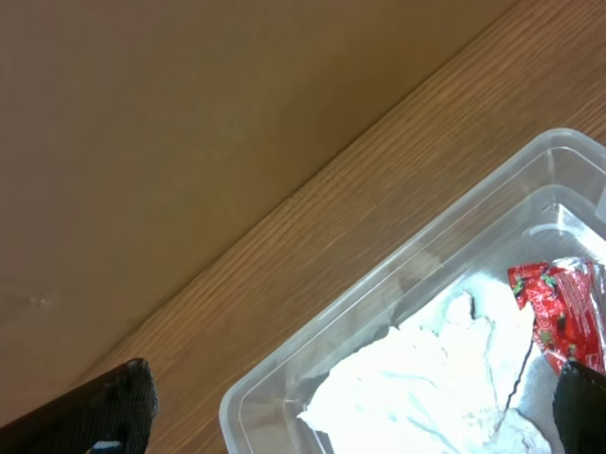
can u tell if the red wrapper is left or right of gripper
Right

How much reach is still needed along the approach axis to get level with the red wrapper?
7.6 inches

